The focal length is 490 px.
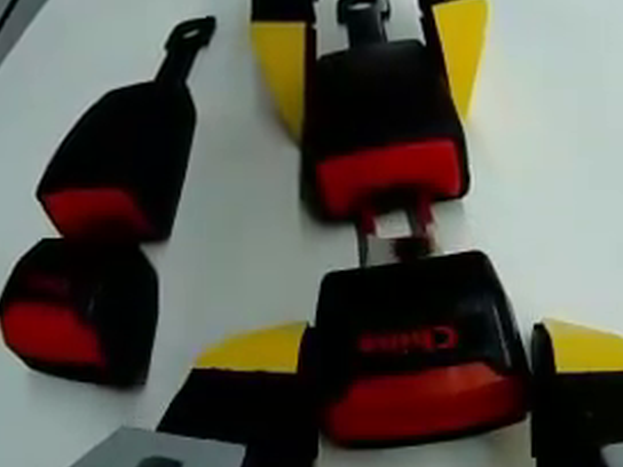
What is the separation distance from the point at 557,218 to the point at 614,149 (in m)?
0.043

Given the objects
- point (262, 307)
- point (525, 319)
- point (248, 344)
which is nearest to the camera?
point (248, 344)

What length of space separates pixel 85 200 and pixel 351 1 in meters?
0.163

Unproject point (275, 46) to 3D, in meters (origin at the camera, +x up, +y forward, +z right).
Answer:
(0.066, 0.165, -0.014)

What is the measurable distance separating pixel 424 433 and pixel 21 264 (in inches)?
5.40

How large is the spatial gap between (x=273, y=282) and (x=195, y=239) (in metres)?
0.038

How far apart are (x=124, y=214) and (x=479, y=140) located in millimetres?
135

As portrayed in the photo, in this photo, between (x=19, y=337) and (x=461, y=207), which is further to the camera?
(x=461, y=207)

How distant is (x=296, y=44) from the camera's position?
6.42 inches

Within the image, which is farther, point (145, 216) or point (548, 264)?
point (145, 216)

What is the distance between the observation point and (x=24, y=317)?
0.445 ft

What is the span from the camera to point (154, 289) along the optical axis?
162 millimetres

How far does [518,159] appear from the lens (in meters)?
0.168

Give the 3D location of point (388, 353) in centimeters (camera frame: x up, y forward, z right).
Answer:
(-2.9, 11.2, 1.7)

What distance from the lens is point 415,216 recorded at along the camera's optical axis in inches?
5.82

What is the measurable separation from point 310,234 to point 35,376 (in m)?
0.122

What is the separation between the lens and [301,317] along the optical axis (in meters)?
0.154

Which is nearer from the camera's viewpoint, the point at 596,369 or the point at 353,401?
the point at 596,369

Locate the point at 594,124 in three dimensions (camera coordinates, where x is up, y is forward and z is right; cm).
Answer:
(4.0, 16.8, 11.3)

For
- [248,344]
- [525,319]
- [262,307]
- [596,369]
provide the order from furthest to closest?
[262,307] > [525,319] > [248,344] > [596,369]

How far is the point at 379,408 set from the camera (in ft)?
0.355

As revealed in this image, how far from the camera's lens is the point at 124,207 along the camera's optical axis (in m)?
0.159

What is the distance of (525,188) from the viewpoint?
0.526 ft
